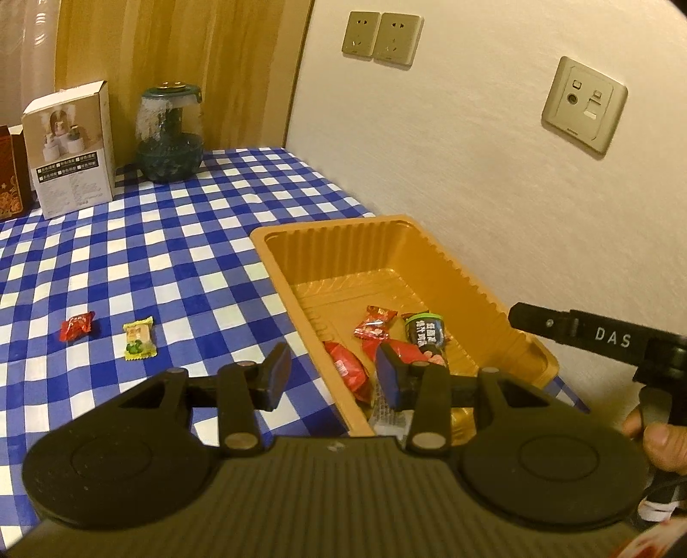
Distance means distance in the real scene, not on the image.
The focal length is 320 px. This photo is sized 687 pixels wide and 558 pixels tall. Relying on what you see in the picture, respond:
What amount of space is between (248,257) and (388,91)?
0.332 metres

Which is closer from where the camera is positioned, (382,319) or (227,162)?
(382,319)

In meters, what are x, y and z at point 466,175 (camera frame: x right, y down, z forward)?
(0.173, -0.125, 0.382)

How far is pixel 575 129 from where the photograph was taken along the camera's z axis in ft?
0.797

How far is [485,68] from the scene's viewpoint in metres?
0.309

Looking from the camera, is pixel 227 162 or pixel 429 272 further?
pixel 227 162

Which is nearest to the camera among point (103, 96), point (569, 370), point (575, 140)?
point (575, 140)

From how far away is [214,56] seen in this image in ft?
1.587

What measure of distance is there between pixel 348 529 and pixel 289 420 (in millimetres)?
219

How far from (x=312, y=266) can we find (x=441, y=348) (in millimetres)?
167

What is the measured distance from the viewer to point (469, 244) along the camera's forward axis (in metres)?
0.405

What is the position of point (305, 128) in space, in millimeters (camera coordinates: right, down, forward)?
(-62, -307, 642)

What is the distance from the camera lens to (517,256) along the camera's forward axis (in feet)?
1.147

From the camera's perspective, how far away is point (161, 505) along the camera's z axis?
0.123 feet

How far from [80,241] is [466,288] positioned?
0.502 m

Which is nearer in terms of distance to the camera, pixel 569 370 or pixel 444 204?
pixel 569 370

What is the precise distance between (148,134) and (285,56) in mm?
341

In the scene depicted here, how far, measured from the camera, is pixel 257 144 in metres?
0.680

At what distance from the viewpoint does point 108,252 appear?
0.337 metres

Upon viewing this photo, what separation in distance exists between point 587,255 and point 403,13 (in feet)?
1.403

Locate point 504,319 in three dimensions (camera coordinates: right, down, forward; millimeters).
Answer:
(174, 50, 294)

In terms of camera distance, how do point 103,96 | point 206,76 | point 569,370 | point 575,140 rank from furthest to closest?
1. point 206,76
2. point 103,96
3. point 569,370
4. point 575,140

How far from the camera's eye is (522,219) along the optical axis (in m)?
0.333
